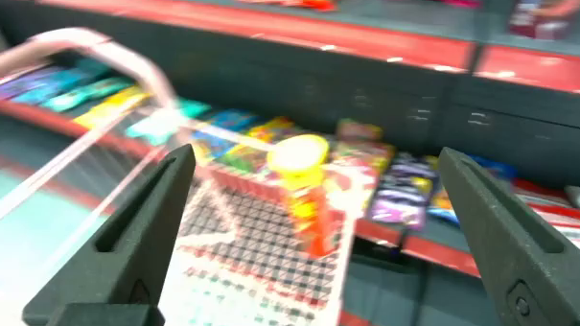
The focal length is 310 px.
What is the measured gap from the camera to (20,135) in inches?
63.24

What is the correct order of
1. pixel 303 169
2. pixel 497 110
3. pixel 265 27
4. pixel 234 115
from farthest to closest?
pixel 234 115 > pixel 497 110 > pixel 265 27 > pixel 303 169

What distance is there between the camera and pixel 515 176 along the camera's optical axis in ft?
2.55

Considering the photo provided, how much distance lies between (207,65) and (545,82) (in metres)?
0.85

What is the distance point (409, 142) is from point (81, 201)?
4.632ft

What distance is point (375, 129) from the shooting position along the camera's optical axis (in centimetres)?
86.6

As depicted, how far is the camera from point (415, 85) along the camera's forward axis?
0.76m

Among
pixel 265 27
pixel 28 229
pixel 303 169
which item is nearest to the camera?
pixel 303 169

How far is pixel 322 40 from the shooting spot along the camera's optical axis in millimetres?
483

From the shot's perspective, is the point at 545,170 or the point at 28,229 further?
the point at 28,229

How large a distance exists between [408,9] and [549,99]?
398 mm

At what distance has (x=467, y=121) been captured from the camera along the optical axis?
754 mm

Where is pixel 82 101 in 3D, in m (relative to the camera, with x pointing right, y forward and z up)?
(-0.703, 1.073, 0.210)

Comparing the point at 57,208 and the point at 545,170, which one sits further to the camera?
the point at 57,208

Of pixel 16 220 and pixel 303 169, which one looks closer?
pixel 303 169

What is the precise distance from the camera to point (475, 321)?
2.830 feet

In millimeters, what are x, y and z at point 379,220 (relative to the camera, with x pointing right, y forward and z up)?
(197, 679, -126)

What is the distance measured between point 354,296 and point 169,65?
93.5 cm

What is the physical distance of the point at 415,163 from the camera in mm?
787

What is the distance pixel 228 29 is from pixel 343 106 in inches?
16.61

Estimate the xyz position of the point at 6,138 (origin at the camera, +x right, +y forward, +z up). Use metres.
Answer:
(-1.430, 1.596, 0.123)

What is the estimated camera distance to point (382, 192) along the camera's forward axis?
2.389ft

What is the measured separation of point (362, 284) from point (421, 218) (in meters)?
0.36
